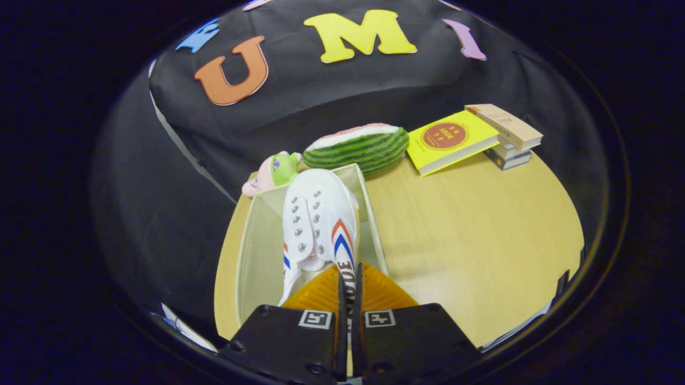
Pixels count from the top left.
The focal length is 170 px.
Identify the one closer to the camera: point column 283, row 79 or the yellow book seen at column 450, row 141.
The yellow book seen at column 450, row 141.
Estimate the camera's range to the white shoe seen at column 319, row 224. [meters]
Approx. 0.149 meters.
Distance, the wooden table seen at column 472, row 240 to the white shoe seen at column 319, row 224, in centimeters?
Approx. 23.3 centimeters.
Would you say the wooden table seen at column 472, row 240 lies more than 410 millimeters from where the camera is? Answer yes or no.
No.
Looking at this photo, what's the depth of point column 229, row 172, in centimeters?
Approx. 74.5 centimeters.
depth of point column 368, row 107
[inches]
Approx. 21.5 inches.
